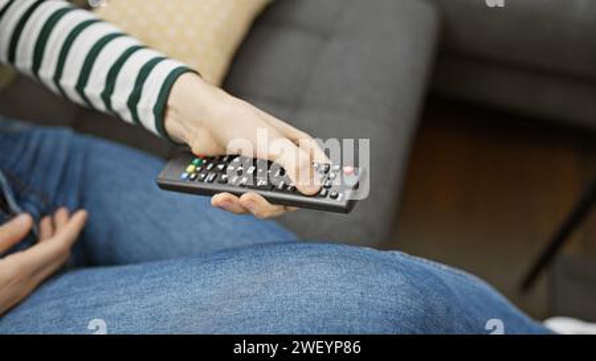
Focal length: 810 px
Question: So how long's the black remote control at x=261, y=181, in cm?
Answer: about 18.5 cm

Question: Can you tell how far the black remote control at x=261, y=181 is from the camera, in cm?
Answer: about 76.9 cm

